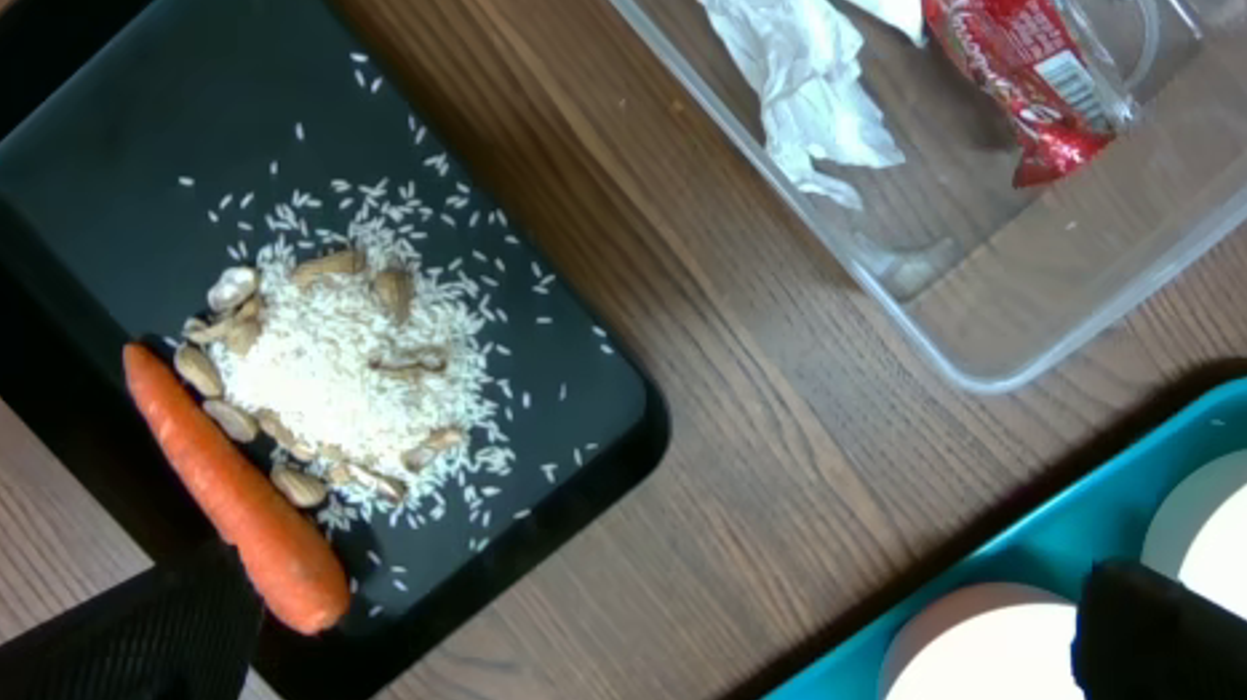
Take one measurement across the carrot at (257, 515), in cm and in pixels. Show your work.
True span ≈ 13.0 cm
Edges: (140, 346), (331, 623)
Apparent span = √((331 − 140)² + (623 − 346)²) = 336 px
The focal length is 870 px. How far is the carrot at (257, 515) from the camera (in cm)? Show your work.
Distance = focal length × true span ÷ apparent span = 870 × 13.0 ÷ 336 = 33.7 cm
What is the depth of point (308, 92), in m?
0.331
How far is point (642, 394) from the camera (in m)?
0.347
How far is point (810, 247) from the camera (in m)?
0.341
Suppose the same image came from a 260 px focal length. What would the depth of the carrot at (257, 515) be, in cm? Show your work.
Distance = focal length × true span ÷ apparent span = 260 × 13.0 ÷ 336 = 10.1 cm
